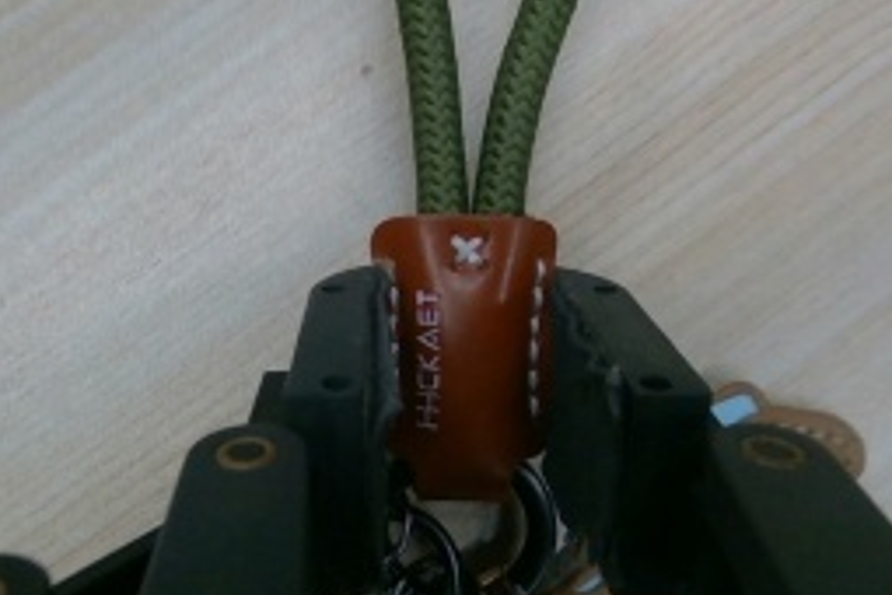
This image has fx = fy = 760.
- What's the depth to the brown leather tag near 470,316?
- 10.8 cm
